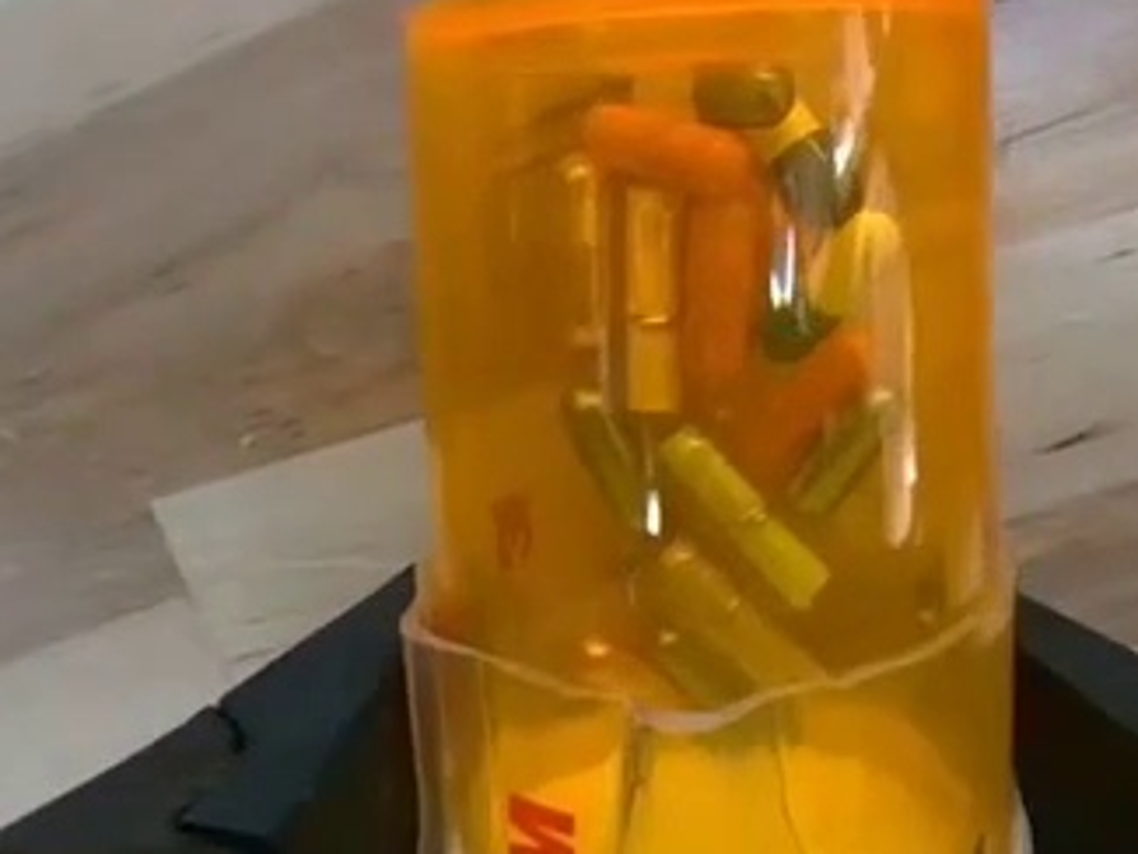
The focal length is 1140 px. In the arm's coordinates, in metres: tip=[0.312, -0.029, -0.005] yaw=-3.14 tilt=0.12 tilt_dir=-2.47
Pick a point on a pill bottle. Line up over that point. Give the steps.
Pill bottle: at (716, 638)
Where the gripper would land: (714, 631)
Offset right in the picture ≈ -0.006 m
Offset up in the picture ≈ 0.016 m
Picture right, in the arm's axes = (cos(yaw), sin(yaw)) = (cos(-3.14), sin(-3.14)) = (-1.000, -0.002)
Picture up, in the arm's axes = (-sin(yaw), cos(yaw)) = (0.002, -1.000)
Move = offset right * picture right + offset up * picture up = -0.006 * (-1.000, -0.002) + 0.016 * (0.002, -1.000) = (0.006, -0.016) m
New position = tip + move = (0.312, -0.029) + (0.006, -0.016) = (0.318, -0.045) m
Distance to move = sqrt(0.006^2 + (-0.016)^2) = 0.017 m
Lined up before the move (within 0.02 m)? 0.017 < 0.02, so yes
